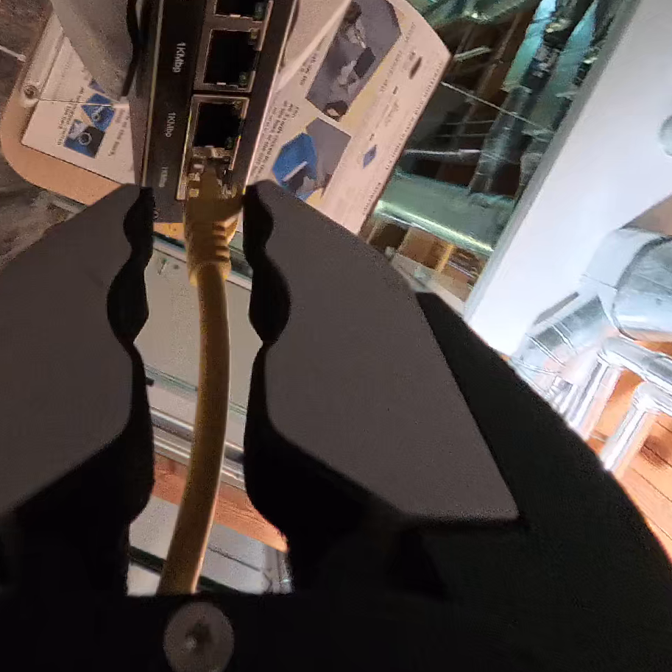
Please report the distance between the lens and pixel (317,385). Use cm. Its depth is about 8.4 cm.
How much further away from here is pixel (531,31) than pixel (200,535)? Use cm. Roughly 438.9 cm farther from the camera.
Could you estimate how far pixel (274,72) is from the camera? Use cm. Pixel (274,72) sits about 11.9 cm away.
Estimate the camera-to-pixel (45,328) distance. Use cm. Its depth is about 8.3 cm.
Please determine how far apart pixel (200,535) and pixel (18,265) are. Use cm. My estimate is 5.7 cm.
